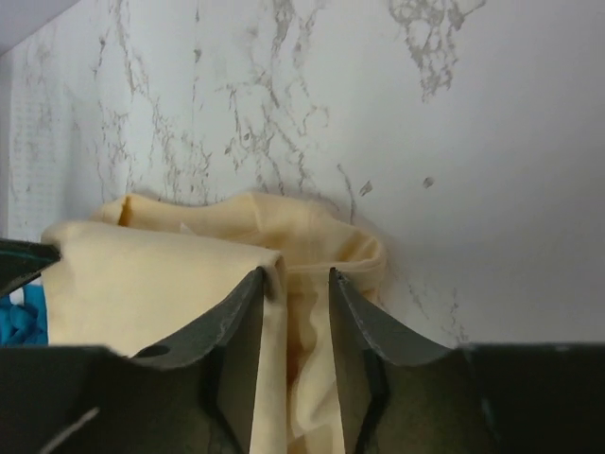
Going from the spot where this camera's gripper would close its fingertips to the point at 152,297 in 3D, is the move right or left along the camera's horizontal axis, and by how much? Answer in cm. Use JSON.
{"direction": "left", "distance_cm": 8.1}

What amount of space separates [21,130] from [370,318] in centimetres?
49.5

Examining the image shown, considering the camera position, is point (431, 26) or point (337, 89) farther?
point (337, 89)

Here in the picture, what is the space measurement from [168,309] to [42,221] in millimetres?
281

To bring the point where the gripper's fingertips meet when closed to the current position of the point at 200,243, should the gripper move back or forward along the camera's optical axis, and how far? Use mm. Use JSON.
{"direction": "forward", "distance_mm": 35}

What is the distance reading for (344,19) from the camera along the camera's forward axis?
0.553 feet

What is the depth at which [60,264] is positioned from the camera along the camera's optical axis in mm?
269

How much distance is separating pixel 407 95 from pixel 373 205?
0.05 m

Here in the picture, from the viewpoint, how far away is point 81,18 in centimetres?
33.2

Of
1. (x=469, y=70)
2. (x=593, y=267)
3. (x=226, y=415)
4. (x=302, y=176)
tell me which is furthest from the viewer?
(x=302, y=176)

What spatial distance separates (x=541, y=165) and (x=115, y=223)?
259 mm

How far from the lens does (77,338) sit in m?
0.26

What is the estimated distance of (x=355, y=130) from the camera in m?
0.17

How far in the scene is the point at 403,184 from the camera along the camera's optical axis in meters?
0.15

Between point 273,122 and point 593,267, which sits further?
point 273,122

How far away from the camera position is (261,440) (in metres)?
0.15

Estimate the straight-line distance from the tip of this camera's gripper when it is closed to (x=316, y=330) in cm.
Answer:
2.6

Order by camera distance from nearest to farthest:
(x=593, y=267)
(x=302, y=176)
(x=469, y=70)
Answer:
(x=593, y=267) → (x=469, y=70) → (x=302, y=176)

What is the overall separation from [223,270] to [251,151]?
7.1 cm

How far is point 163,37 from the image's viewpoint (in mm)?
255

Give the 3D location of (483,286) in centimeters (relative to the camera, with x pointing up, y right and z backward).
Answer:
(-2.1, 6.6, -13.3)

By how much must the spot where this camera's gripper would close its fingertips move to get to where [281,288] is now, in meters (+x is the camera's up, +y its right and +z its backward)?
(-0.004, -0.006, -0.004)

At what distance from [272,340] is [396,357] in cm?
9.3

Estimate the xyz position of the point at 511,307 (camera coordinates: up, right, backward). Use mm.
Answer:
(-28, 74, -128)

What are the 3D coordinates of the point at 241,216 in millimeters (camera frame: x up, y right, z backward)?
(6, -31, -196)

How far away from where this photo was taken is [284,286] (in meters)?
0.15

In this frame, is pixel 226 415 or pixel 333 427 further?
pixel 333 427
